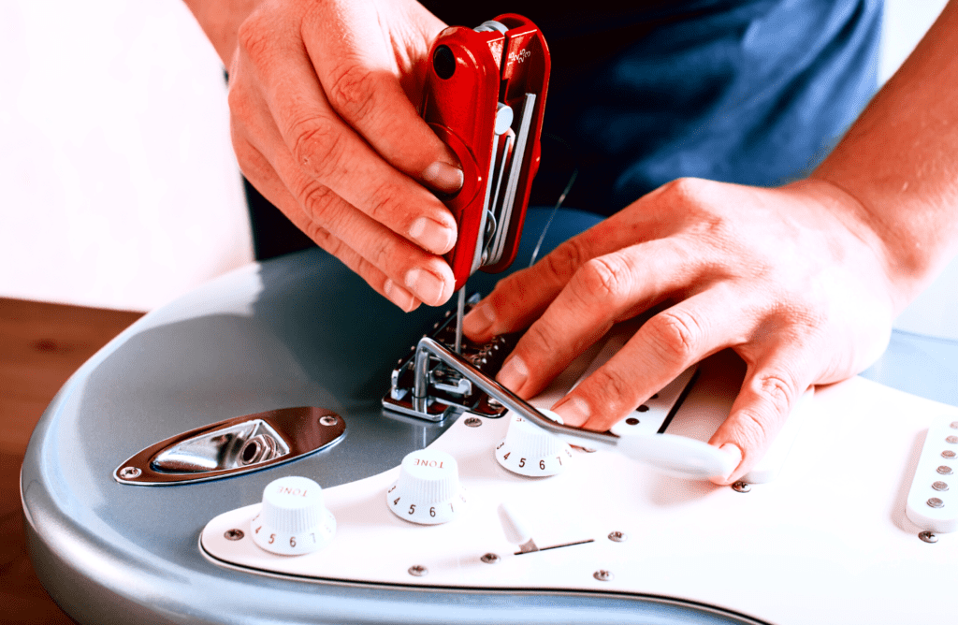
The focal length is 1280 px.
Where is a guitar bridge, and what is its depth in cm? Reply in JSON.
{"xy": [447, 378], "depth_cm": 49.5}
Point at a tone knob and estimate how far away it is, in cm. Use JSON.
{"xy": [293, 517], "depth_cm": 40.7}
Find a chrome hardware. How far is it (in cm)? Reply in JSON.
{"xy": [234, 446], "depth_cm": 47.2}
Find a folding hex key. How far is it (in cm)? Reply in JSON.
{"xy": [488, 132], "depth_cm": 43.2}
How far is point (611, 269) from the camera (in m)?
0.490
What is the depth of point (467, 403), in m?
0.494
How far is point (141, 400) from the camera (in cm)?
49.4
